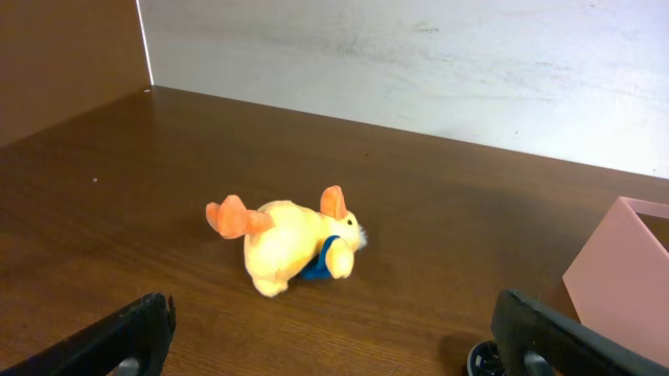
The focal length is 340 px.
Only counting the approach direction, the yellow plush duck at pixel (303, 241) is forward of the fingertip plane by 161 mm.
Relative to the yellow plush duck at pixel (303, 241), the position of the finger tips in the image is lower.
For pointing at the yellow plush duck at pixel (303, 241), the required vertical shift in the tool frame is down.
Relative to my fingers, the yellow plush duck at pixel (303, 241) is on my left.
